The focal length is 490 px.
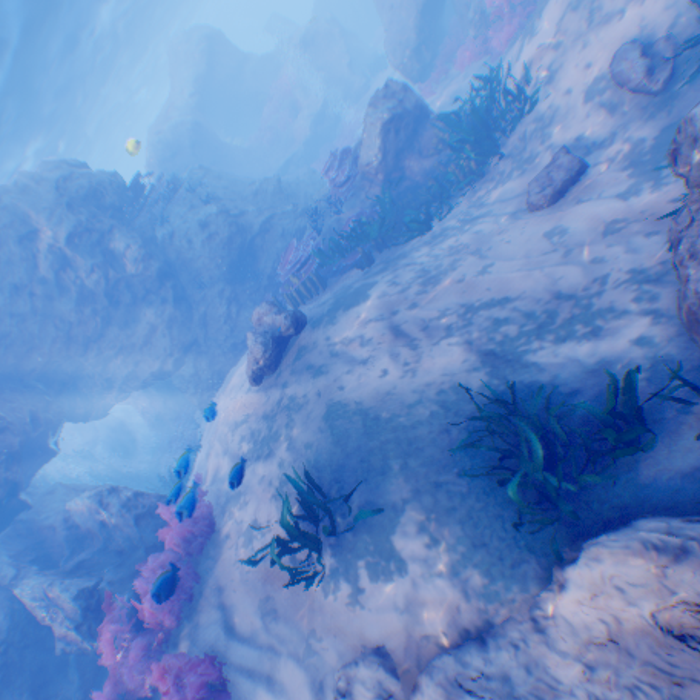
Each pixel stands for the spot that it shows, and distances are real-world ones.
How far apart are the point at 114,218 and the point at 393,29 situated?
1263 centimetres

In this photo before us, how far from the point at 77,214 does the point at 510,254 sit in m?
12.4

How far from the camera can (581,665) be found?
459cm

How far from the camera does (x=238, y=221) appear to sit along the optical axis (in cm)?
1652

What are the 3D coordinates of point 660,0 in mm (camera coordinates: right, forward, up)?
(4985, 9329, 5612)

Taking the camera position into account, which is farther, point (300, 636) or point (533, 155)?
point (533, 155)

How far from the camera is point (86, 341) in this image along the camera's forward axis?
14.8m

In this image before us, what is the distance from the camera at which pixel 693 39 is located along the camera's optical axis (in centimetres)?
834

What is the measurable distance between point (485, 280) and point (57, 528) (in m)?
11.3

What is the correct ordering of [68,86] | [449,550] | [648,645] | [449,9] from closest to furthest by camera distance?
1. [648,645]
2. [449,550]
3. [449,9]
4. [68,86]

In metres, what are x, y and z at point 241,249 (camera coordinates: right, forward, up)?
(-3.71, 16.67, 3.31)

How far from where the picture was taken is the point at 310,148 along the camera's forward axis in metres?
27.7

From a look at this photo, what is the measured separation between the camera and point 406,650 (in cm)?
580

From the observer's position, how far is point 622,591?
4.52 metres

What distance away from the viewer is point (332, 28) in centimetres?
2958

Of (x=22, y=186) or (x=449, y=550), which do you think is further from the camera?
(x=22, y=186)

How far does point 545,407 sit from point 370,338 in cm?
357

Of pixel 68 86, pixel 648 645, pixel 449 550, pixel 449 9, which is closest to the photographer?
pixel 648 645

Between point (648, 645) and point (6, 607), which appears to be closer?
point (648, 645)

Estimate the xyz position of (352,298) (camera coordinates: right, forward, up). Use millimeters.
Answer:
(-3, 10435, 1014)

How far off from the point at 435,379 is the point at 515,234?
348cm

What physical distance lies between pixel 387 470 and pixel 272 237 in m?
11.6

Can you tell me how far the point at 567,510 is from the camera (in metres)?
5.33
